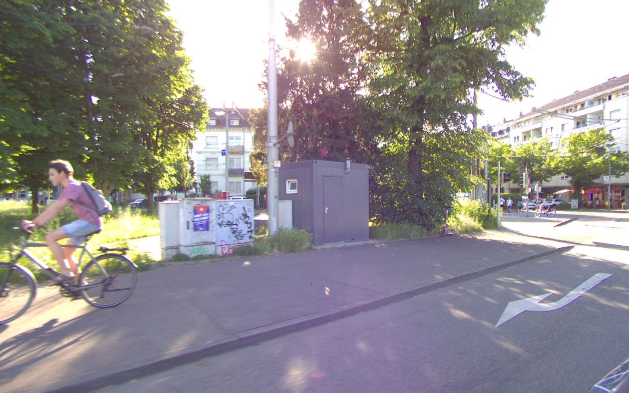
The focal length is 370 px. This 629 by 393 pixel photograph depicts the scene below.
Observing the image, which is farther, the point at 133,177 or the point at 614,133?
the point at 614,133

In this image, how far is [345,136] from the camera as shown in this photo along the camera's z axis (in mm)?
16158

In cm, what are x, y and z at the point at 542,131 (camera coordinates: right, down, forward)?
(4480, -1220, 7386)

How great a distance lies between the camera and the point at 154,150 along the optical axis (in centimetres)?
2582

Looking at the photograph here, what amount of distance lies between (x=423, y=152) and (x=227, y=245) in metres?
11.1

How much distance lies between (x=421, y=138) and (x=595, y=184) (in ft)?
154

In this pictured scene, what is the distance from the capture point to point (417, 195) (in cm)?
1597

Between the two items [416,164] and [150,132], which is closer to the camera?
[416,164]

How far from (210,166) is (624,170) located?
62.8 metres

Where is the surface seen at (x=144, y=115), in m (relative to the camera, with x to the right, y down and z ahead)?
(-9.92, -4.53, 21.50)

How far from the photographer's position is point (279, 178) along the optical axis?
41.3 ft

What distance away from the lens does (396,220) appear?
1553 centimetres

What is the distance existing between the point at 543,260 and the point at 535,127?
75.8 metres

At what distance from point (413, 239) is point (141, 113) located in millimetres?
14732

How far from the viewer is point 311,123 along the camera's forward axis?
1567cm

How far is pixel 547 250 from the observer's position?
10.9 meters

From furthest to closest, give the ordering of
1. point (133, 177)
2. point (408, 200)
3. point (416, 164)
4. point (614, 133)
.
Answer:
point (614, 133), point (133, 177), point (416, 164), point (408, 200)

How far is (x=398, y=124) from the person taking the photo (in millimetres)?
15284

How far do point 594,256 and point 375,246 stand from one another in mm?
5809

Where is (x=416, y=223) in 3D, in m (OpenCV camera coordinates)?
(4.04, 1.03, 14.82)

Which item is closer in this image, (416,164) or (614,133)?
(416,164)

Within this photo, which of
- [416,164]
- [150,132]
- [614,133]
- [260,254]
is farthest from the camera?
[614,133]

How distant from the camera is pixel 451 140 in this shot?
15.5 m
